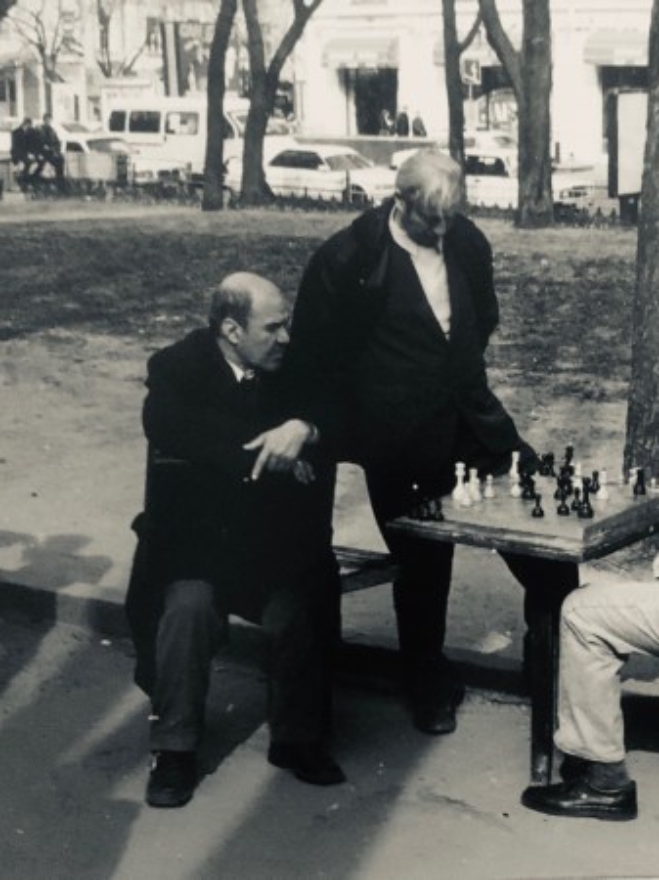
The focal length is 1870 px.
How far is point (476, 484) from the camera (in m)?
4.637
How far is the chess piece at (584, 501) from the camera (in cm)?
445.3
